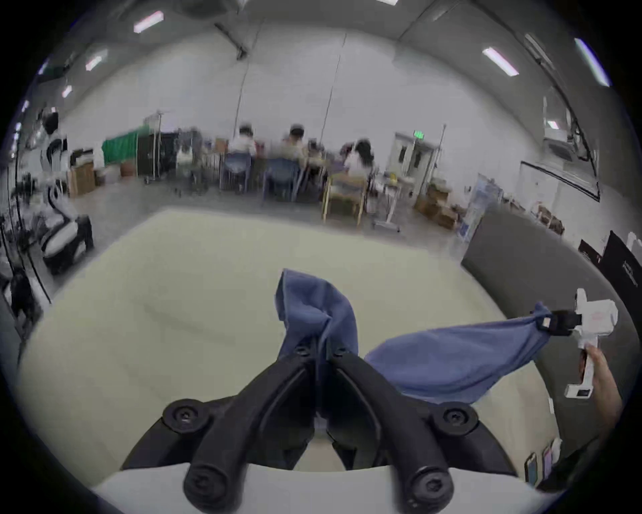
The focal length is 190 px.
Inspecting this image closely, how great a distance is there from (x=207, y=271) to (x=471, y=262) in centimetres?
142.8

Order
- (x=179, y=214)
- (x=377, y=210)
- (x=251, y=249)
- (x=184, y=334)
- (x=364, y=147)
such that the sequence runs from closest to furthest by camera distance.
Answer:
(x=184, y=334) < (x=251, y=249) < (x=179, y=214) < (x=364, y=147) < (x=377, y=210)

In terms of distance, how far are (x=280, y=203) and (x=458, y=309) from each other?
2899 mm

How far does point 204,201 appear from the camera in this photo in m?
2.528

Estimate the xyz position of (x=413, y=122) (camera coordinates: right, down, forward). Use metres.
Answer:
(2.740, -4.034, 4.317)

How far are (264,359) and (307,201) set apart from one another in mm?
3259

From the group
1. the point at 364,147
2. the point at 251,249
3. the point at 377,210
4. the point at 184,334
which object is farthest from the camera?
the point at 377,210

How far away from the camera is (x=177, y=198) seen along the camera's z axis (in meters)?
2.465

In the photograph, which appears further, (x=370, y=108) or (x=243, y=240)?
(x=370, y=108)

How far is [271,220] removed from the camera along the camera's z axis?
1.023 metres

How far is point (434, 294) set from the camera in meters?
0.704

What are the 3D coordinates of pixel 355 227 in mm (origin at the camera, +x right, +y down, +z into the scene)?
(492, -435, 2682)

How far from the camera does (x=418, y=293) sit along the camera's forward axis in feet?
2.258

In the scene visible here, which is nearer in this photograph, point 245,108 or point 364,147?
point 364,147

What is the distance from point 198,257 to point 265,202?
8.248 feet

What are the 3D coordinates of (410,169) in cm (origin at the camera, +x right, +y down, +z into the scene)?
(292.5, -291.8, 540.8)

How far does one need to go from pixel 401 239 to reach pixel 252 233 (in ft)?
7.825

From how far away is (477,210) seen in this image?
3435 millimetres

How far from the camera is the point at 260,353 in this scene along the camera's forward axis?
1.214 feet

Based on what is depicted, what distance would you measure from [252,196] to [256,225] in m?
2.471

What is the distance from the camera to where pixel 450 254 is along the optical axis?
266.6cm

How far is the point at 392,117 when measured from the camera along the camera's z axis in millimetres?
4283

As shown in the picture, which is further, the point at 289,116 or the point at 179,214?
the point at 289,116
